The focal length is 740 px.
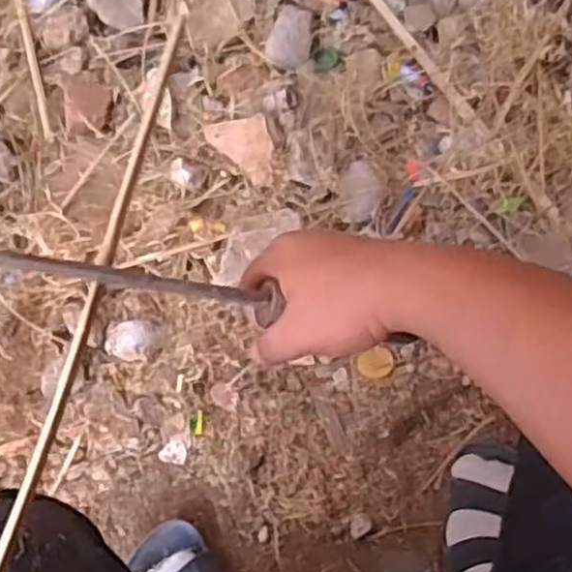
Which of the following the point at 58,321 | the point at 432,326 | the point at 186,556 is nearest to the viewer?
the point at 432,326

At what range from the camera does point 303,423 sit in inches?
31.20

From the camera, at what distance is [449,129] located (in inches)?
33.36

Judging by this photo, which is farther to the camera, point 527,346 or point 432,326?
point 432,326

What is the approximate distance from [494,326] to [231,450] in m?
0.487

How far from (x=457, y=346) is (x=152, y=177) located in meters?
0.580

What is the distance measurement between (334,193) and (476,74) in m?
0.212

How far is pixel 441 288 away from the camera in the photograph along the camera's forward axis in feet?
1.221

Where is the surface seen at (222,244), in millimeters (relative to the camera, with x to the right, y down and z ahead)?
(-71, -46, 840)

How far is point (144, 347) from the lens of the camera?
798mm

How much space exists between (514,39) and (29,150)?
56.9 centimetres

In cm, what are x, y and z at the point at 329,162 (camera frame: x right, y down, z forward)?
(4.9, -13.6, 82.9)

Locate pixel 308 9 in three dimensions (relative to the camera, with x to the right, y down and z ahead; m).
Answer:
(0.028, -0.337, 0.933)

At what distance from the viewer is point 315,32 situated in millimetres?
929

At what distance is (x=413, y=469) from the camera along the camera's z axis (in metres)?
0.777

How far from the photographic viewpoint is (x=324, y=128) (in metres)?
0.863

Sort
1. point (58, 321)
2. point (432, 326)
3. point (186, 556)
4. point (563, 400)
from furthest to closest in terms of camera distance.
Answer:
point (58, 321), point (186, 556), point (432, 326), point (563, 400)

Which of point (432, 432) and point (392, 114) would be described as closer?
point (432, 432)

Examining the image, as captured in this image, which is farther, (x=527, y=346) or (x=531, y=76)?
(x=531, y=76)

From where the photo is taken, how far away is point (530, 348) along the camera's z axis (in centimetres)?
32.6

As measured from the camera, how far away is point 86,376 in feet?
2.661

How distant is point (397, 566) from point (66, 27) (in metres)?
0.740

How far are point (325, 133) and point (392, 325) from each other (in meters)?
0.491
